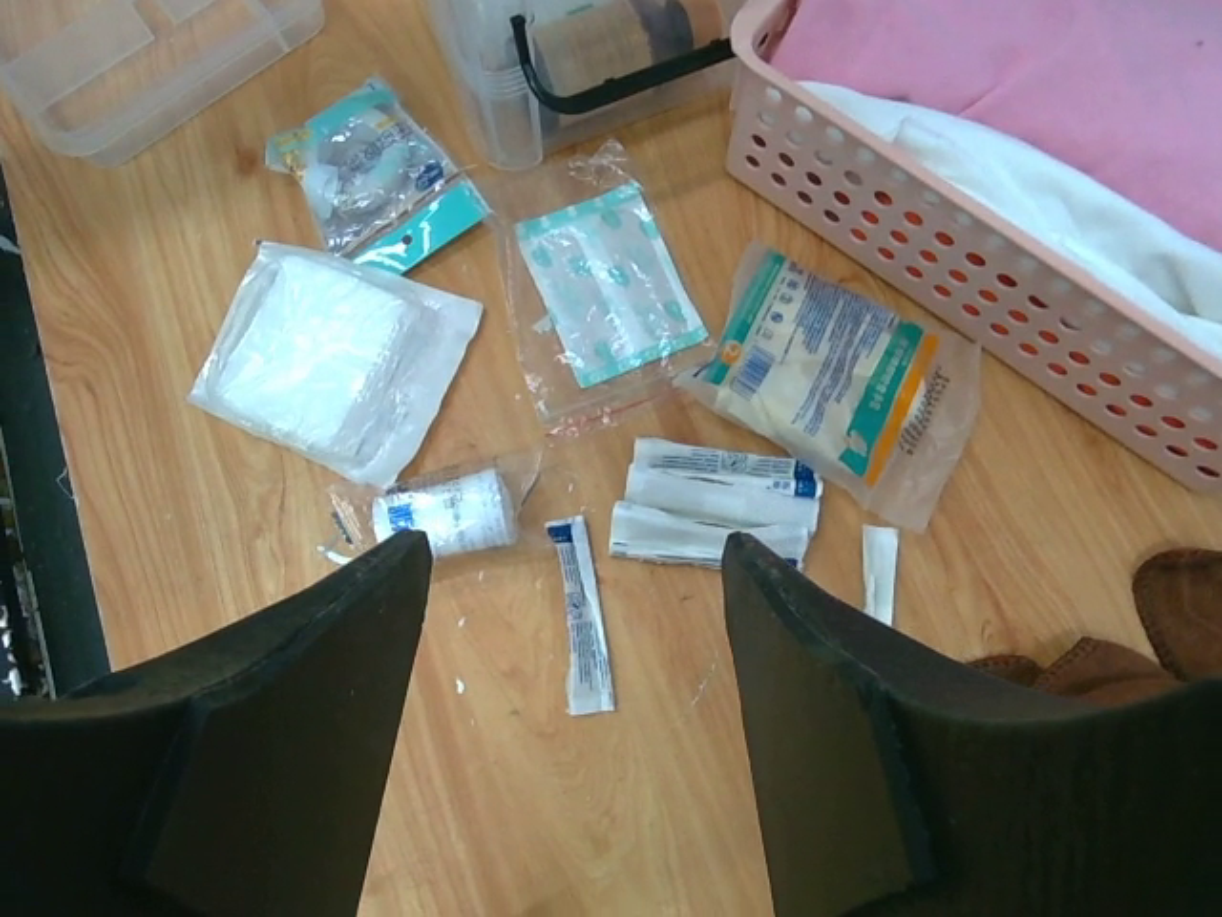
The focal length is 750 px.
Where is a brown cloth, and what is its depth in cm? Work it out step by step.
Location: (1177, 583)
Edge pixels: (1177, 551), (1177, 675)
Size in the image = 675 - 551 = 124 px
Real size ≈ 5.3 cm
Depth = focal length × real size / size in the image = 750 × 5.3 / 124 = 32.1 cm
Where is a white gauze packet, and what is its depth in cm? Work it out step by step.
Location: (337, 354)
Edge pixels: (231, 307), (439, 403)
Size in the image = √((439 - 231)² + (403 - 307)²) = 229 px
Real size ≈ 10.4 cm
Depth = focal length × real size / size in the image = 750 × 10.4 / 229 = 34.1 cm
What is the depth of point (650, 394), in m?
0.342
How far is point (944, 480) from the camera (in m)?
0.317
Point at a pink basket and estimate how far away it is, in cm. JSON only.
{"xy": [1127, 371], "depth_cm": 29.2}
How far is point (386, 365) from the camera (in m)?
0.332
